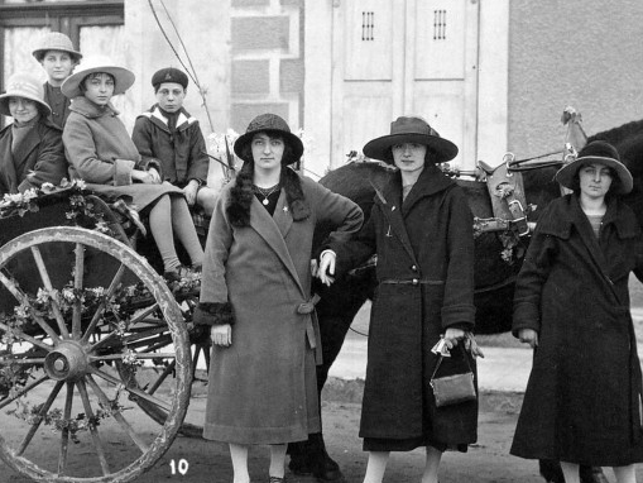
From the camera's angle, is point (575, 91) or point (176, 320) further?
point (575, 91)

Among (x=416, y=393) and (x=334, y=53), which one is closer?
(x=416, y=393)

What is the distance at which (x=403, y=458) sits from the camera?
6107 millimetres

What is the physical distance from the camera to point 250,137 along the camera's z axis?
16.2 ft

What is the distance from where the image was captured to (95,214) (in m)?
5.17

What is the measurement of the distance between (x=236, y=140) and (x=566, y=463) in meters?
2.05

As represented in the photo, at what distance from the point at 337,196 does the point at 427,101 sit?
3972 mm

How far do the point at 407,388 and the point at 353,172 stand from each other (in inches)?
51.0

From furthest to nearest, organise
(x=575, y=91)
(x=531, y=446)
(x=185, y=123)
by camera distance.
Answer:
1. (x=575, y=91)
2. (x=185, y=123)
3. (x=531, y=446)

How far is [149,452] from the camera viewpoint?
4.94 meters

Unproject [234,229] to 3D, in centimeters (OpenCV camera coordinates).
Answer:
(-40, -5, 496)

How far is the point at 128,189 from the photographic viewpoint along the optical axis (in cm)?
530

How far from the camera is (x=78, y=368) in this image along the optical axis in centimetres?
509

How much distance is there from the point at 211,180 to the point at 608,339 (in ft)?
17.9

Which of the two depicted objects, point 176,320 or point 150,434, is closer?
point 176,320

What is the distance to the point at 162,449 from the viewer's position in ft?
16.2

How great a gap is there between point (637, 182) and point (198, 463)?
8.96ft

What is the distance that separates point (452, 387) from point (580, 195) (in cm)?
103

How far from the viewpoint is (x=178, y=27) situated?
958 cm

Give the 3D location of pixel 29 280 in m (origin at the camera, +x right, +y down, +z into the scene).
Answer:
(-1.42, 0.19, 5.28)

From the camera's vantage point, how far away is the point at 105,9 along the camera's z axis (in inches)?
406

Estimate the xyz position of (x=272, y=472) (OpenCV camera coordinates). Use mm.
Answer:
(-228, 1068, 5023)

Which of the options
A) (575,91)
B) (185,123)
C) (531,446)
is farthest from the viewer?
(575,91)
